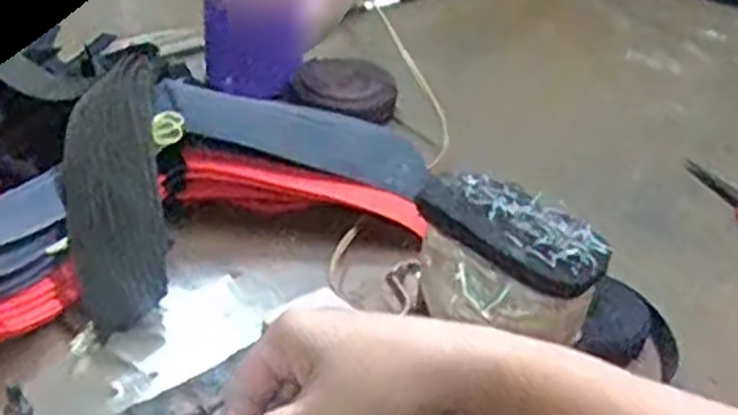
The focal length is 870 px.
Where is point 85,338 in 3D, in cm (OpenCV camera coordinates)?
(-16.4, 7.6, 50.8)

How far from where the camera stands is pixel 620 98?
50.28 inches

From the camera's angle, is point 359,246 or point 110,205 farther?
point 359,246

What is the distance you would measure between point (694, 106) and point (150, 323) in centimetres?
84.8

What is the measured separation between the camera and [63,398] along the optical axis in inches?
19.00

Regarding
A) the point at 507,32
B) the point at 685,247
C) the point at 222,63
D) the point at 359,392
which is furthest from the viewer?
the point at 507,32

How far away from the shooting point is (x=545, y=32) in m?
1.30

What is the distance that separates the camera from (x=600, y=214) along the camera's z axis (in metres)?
0.73

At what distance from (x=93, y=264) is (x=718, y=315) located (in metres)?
0.47

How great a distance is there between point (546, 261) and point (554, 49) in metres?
0.96

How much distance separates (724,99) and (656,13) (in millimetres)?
135

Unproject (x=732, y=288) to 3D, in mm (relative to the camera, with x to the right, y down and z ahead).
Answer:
(275, 61, 660)

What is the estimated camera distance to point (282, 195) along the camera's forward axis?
0.60 metres

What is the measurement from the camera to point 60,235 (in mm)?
529

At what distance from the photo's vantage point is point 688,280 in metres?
0.69

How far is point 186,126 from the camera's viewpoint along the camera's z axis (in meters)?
0.60

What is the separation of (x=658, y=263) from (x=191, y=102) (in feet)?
1.28

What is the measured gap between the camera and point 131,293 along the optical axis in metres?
0.53

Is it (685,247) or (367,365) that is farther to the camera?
(685,247)

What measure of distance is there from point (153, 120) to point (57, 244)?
0.11 metres

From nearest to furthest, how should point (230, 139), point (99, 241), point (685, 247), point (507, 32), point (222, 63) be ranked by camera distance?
point (99, 241), point (230, 139), point (685, 247), point (222, 63), point (507, 32)

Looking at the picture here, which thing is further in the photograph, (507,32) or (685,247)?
(507,32)

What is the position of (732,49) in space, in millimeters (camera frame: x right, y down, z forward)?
(420, -183, 1002)
